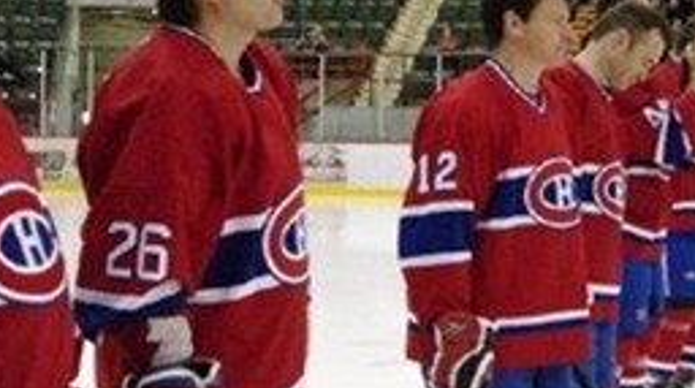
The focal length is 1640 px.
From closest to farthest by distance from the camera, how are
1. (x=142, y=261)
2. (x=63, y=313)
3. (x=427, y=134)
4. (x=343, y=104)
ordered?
(x=63, y=313) < (x=142, y=261) < (x=427, y=134) < (x=343, y=104)

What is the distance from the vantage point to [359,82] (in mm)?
14832

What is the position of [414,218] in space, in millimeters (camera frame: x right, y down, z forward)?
(115, 42, 2848)

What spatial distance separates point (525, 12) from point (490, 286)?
1.69ft

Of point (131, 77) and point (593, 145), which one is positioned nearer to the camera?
point (131, 77)

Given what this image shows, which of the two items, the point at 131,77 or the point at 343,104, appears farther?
the point at 343,104

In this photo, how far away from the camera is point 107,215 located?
1976mm

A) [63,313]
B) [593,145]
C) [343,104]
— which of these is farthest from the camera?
[343,104]

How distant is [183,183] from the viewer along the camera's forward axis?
195cm

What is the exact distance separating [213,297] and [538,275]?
3.23 ft

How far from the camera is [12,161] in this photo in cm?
153

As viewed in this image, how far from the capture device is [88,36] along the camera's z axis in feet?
56.1

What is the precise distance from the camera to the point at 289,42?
56.2 feet

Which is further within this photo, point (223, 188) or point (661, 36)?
point (661, 36)

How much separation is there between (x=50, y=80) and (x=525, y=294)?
494 inches

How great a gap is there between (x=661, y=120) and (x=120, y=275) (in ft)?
9.51

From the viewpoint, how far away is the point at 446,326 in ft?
8.92

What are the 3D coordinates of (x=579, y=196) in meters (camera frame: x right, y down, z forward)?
(0.46, 0.01, 3.24)

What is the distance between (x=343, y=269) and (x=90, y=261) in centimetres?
752

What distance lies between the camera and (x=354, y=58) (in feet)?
49.1

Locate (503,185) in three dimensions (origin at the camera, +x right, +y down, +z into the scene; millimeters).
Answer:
(274, -14, 2878)

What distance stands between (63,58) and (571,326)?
12765 millimetres

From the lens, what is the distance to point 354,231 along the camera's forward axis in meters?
11.8
